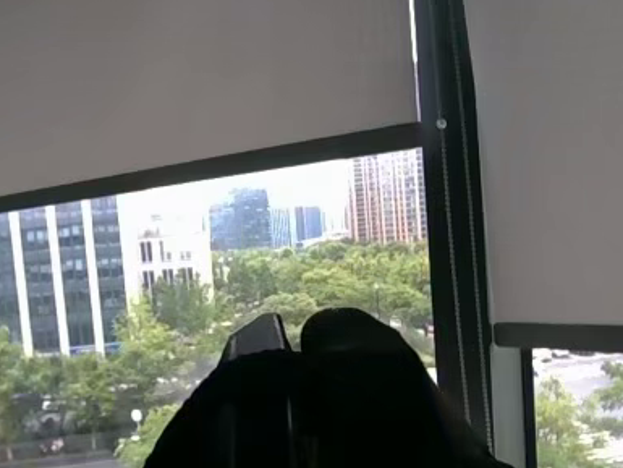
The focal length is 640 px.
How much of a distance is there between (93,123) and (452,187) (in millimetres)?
446

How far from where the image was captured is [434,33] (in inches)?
24.56

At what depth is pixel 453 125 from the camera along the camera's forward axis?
62.5cm

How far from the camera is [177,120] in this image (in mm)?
746

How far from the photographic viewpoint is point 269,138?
69.8 cm

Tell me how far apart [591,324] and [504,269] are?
0.291ft

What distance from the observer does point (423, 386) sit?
0.073 metres

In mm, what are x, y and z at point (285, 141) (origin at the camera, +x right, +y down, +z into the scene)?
(-29, -97, 690)

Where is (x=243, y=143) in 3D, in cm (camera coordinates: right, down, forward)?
(-7.6, -9.9, 71.3)

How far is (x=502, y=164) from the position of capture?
0.621 meters

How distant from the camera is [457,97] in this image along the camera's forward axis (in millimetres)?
624

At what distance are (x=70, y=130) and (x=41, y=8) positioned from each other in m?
0.159

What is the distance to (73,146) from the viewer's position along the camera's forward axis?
80.2 centimetres

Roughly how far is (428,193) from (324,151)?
11.2 cm

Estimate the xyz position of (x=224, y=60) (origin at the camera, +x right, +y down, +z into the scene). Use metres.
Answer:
(-0.098, -0.190, 0.715)

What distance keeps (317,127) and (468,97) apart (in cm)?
14.8

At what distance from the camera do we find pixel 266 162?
2.304ft
